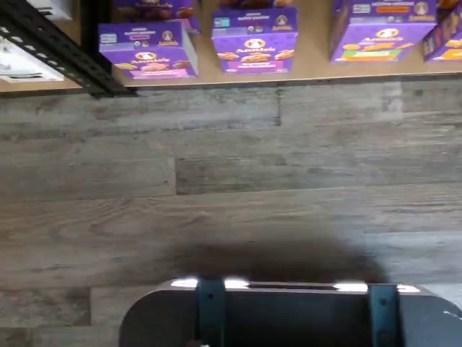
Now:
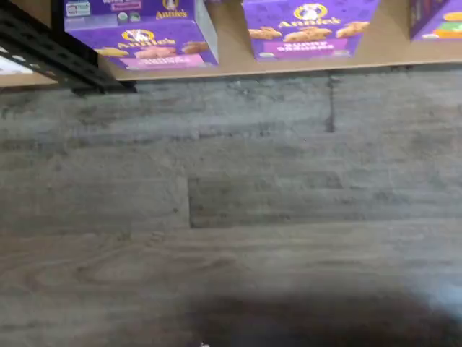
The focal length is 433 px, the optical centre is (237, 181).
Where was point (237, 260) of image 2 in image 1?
[211, 218]
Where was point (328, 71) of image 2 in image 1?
[276, 83]
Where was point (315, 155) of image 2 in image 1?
[267, 142]
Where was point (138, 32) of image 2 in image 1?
[146, 53]
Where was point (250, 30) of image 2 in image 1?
[218, 54]
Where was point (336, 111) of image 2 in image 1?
[281, 111]
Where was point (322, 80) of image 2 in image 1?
[272, 89]
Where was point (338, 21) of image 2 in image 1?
[274, 49]
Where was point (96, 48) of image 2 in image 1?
[116, 63]
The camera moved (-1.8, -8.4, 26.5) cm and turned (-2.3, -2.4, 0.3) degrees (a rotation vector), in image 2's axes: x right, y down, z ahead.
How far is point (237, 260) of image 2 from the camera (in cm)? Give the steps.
Same point in image 1: (211, 218)
Lens distortion: small
With the camera's turn undone = (211, 218) rotated by (2.3, 2.4, -0.3) degrees = (229, 201)
Parallax in y = 201 - 260 = -59 px
Pixels from centre = 201 - 181 = 20 px
Depth = (focal length · move down - pixels from centre · move ahead) / parallax = (433 · (-8.4) - 20 · 26.5) / (-59) = (-3637.2 - 530) / (-59) = -4167.2 / (-59) = 70.6 cm
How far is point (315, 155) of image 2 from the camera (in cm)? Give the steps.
Same point in image 1: (267, 142)
Lens distortion: small
With the camera's turn undone = (267, 142) rotated by (2.3, 2.4, -0.3) degrees = (285, 124)
Parallax in y = 124 - 155 = -31 px
Pixels from centre = 124 - 181 = -57 px
Depth = (focal length · move down - pixels from centre · move ahead) / parallax = (433 · (-8.4) - (-57) · 26.5) / (-31) = (-3637.2 - (-1510.5)) / (-31) = -2126.7 / (-31) = 68.6 cm
